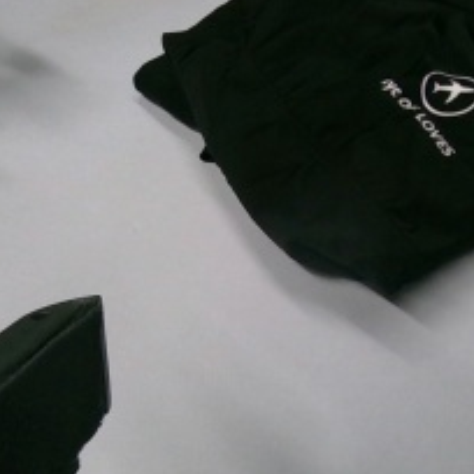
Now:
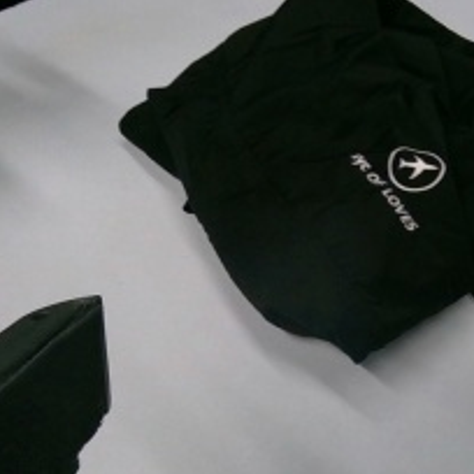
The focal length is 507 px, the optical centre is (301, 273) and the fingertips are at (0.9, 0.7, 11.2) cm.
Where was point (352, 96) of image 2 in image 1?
[379, 26]
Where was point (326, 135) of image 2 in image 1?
[352, 66]
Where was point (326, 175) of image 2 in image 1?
[353, 104]
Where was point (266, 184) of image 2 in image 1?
[287, 116]
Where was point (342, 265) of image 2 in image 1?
[372, 192]
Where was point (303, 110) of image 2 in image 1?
[327, 42]
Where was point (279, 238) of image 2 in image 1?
[303, 169]
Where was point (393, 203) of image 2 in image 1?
[428, 128]
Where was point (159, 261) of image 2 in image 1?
[174, 208]
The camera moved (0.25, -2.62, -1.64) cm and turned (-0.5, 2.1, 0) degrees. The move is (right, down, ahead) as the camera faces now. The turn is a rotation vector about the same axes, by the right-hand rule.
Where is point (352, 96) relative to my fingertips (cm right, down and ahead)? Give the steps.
Match in image 1: (379, 26)
Lens distortion: small
Corrected for the turn = (379, 26) rotated by (0.5, -2.1, 0) degrees = (360, 22)
Parallax in y = 22 - 96 = -74 px
Pixels from centre = 22 - 273 = -251 px
Depth = (focal length * move down - pixels from centre * move ahead) / parallax = (507 * (-2.62) - (-251) * (-1.64)) / (-74) = (-1328.34 - 411.64) / (-74) = -1739.98 / (-74) = 23.5 cm
Right of the camera = (x - centre x) * depth / focal length = (352 - 301) * 23.5 / 507 = 2.4 cm
Down from the camera = (y - centre y) * depth / focal length = (96 - 273) * 23.5 / 507 = -8.2 cm
Offset = (right, down, depth) - fingertips = (2.4, -8.2, 23.5) - (0.9, 0.7, 11.2) = (1.5, -8.9, 12.3) cm
Would closing now pinch that exact spot? no
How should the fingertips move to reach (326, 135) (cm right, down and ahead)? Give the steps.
Match in image 1: (352, 66)
Lens distortion: small
Corrected for the turn = (352, 66) rotated by (0.5, -2.1, 0) degrees = (333, 61)
Parallax in y = 61 - 135 = -74 px
Pixels from centre = 61 - 273 = -212 px
Depth = (focal length * move down - pixels from centre * move ahead) / parallax = (507 * (-2.62) - (-212) * (-1.64)) / (-74) = (-1328.34 - 347.68) / (-74) = -1676.02 / (-74) = 22.6 cm
Right of the camera = (x - centre x) * depth / focal length = (326 - 301) * 22.6 / 507 = 1.1 cm
Down from the camera = (y - centre y) * depth / focal length = (135 - 273) * 22.6 / 507 = -6.2 cm
Offset = (right, down, depth) - fingertips = (1.1, -6.2, 22.6) - (0.9, 0.7, 11.2) = (0.2, -6.9, 11.4) cm
Would closing now pinch that exact spot? no
